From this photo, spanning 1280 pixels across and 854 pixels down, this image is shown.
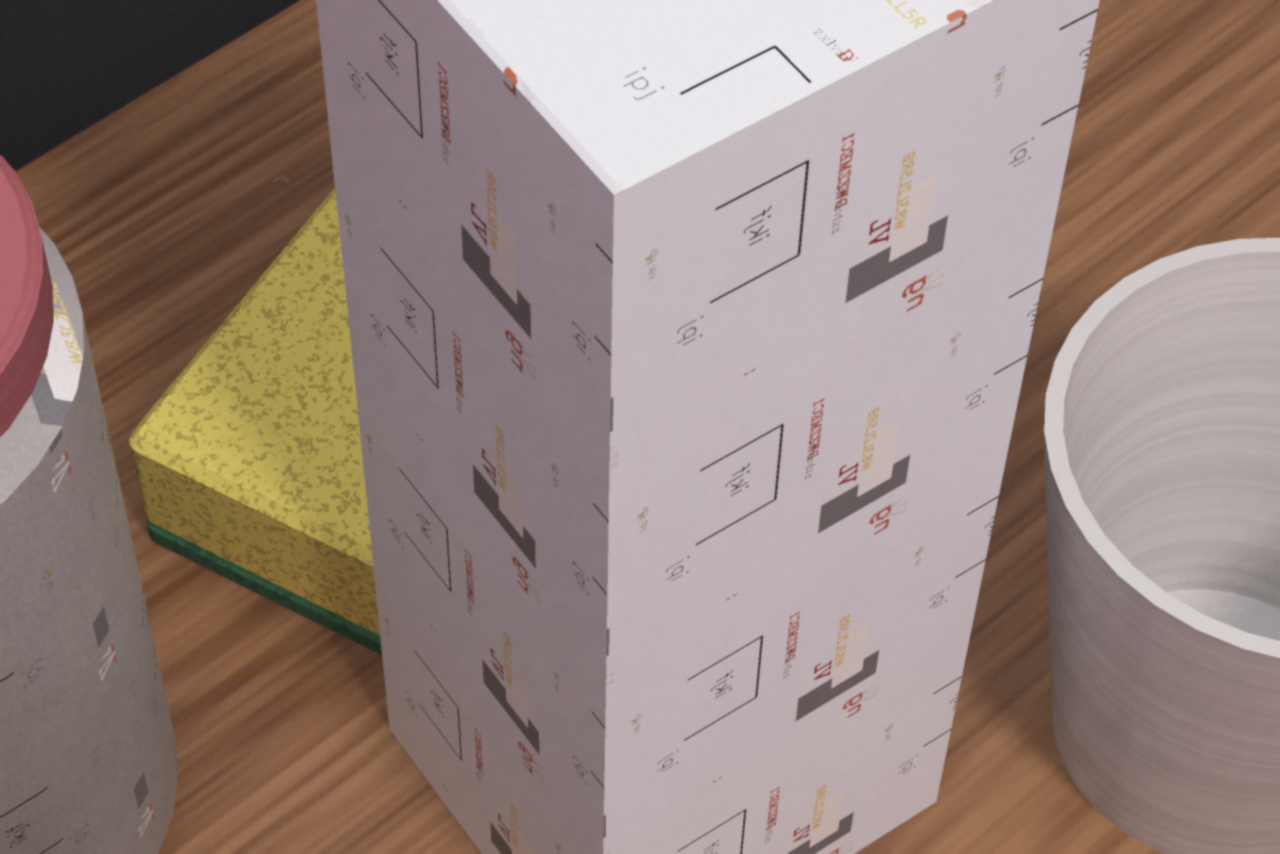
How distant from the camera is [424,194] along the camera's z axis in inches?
14.93

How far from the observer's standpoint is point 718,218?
342mm

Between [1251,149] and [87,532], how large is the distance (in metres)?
0.296

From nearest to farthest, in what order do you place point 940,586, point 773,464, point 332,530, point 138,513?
point 773,464, point 940,586, point 332,530, point 138,513

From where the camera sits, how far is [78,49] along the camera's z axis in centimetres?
99.0

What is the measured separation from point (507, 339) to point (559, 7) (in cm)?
5.3

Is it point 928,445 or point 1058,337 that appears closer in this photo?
point 928,445

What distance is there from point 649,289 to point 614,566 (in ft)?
0.183

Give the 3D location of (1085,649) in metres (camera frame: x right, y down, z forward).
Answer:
(0.074, 0.037, 0.481)

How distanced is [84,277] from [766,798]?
0.663 feet

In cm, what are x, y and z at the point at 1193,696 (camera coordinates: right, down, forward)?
(8.9, 4.3, 46.2)

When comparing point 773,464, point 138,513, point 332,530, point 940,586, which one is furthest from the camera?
point 138,513

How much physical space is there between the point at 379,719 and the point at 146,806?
0.054 m

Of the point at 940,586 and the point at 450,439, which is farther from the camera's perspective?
the point at 940,586

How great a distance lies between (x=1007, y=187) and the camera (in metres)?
0.379

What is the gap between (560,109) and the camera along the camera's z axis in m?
0.332

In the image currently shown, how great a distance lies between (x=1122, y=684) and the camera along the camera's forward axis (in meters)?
0.476

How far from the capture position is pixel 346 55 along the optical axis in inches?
14.95

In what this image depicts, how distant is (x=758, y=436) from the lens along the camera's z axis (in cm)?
38.6

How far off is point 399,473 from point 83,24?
0.575 metres

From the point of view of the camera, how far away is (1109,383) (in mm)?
493

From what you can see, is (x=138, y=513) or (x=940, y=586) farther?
(x=138, y=513)

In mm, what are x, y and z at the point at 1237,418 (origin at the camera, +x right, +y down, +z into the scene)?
(107, -2, 516)
